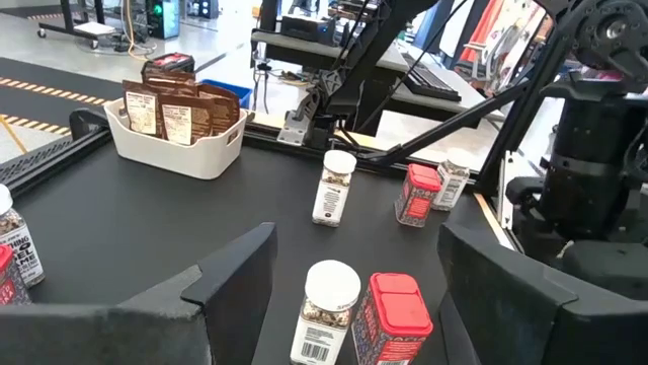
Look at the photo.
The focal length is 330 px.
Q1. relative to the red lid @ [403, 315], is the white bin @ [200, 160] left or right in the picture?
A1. Left

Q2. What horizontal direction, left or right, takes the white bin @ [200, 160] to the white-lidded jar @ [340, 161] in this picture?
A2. Right

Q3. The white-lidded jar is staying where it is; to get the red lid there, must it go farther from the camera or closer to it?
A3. Farther

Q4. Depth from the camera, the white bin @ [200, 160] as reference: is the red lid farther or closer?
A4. Closer

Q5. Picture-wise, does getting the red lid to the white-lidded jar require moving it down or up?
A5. Up

